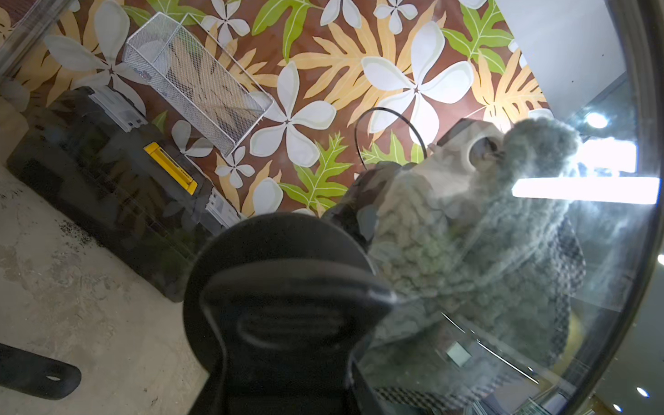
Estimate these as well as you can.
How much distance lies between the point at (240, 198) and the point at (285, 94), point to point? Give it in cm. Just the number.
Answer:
26.6
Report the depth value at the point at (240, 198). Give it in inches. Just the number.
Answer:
29.8
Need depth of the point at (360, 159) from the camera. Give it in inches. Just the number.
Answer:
31.0
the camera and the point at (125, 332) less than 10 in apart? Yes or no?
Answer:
no
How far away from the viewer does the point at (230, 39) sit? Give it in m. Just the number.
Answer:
0.655
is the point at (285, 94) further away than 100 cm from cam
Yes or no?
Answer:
no
